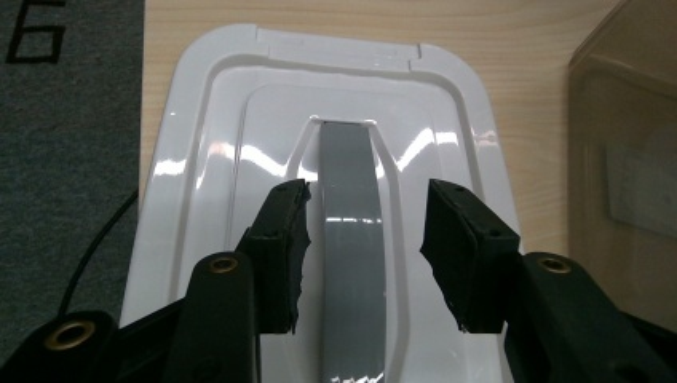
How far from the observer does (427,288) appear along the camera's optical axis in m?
0.159

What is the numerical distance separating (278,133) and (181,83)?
5.4 centimetres

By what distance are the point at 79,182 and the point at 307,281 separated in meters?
0.787

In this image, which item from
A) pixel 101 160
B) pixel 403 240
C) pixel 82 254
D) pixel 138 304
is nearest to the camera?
pixel 138 304

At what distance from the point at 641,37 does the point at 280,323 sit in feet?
0.755

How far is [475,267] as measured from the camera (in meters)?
0.076

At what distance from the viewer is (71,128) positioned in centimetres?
76.5

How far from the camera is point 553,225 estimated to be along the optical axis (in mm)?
186

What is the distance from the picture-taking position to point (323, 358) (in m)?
0.131

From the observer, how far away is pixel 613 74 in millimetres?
196

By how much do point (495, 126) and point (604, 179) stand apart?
70 millimetres

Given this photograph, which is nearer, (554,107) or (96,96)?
(554,107)

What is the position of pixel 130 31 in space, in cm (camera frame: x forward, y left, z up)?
(88.0, 53.3, 41.1)

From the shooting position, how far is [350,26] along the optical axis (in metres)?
0.213

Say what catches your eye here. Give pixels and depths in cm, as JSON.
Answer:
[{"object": "white lid", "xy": [240, 144], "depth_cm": 17.0}]

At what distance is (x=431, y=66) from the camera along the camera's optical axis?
19.9 centimetres

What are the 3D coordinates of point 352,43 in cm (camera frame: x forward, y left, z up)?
(19.8, -0.8, 8.5)

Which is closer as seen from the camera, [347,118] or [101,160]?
[347,118]
